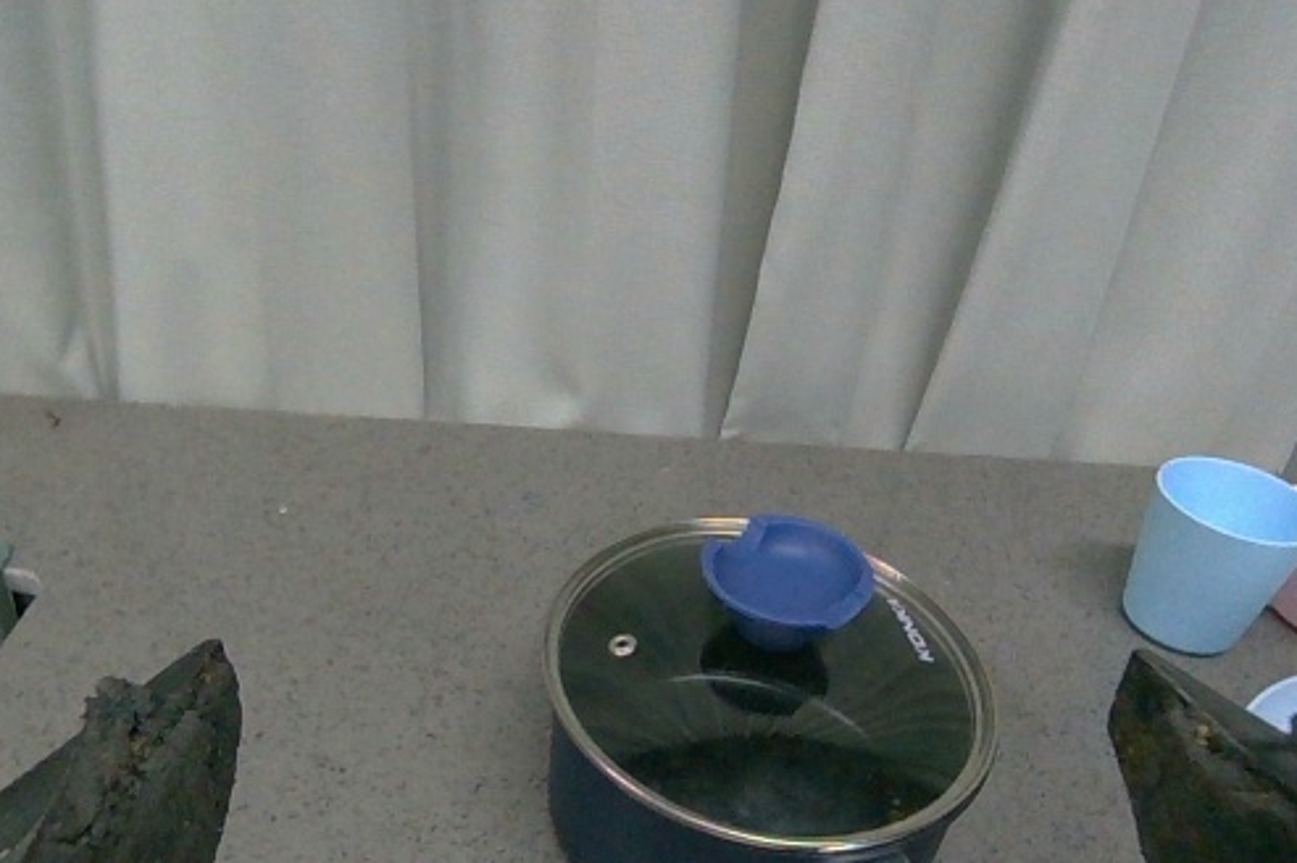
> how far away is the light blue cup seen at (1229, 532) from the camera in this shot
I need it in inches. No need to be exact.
The light blue cup seen at (1229, 532) sits about 20 in away.
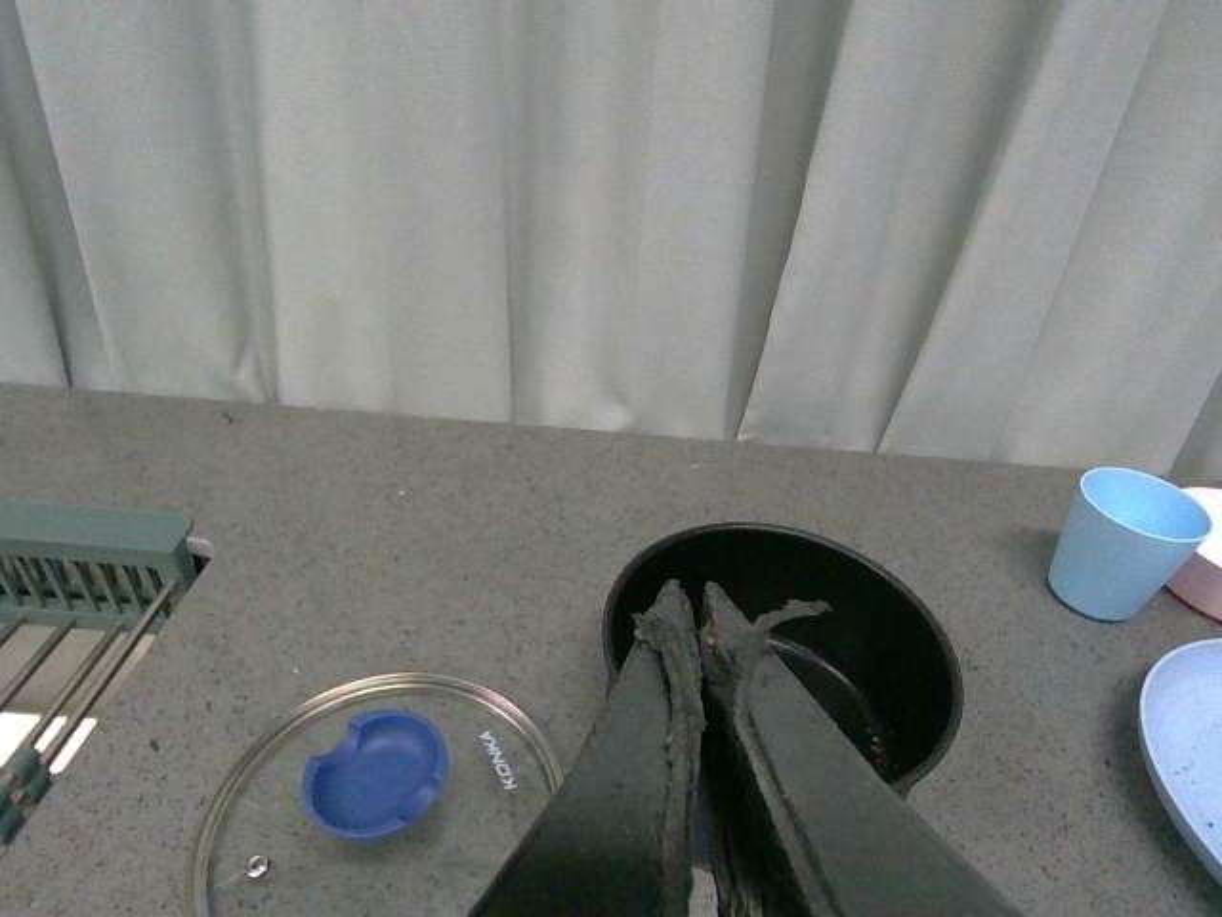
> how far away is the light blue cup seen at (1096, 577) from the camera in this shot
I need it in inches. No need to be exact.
The light blue cup seen at (1096, 577) sits about 20 in away.
